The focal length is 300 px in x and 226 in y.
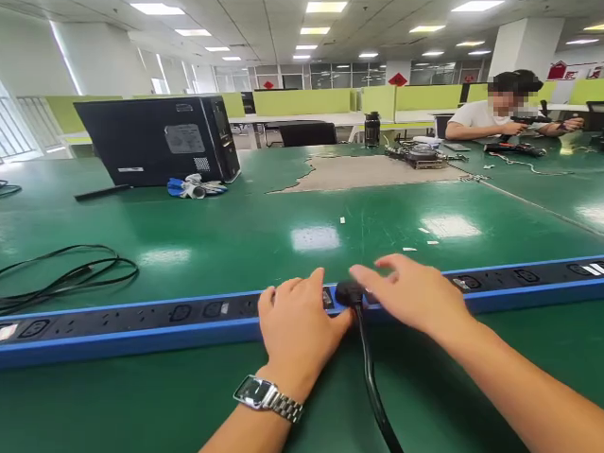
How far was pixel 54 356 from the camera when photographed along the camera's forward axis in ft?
1.250

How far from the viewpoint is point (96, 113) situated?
3.119 feet

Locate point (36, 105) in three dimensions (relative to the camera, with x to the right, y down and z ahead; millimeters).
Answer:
(-4843, -2957, 5397)

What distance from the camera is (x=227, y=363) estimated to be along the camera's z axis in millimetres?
378

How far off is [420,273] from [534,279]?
22.9cm

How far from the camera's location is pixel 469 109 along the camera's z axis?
166.3 centimetres

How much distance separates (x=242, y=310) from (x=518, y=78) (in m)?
2.114

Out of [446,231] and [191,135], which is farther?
[191,135]

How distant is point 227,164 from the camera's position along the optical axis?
1.020m

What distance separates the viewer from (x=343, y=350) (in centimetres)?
36.9

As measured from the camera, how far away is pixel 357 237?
2.060 feet

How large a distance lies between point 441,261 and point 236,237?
427 mm

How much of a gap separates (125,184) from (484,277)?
3.925ft

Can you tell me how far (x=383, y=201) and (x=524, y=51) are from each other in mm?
9596

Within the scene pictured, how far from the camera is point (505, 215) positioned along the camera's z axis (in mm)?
676

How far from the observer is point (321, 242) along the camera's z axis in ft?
2.027

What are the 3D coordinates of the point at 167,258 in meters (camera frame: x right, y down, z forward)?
(-0.259, 0.078, 0.613)

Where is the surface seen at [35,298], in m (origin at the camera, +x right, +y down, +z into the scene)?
(-0.411, 0.142, 0.515)

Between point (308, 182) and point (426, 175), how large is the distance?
413mm
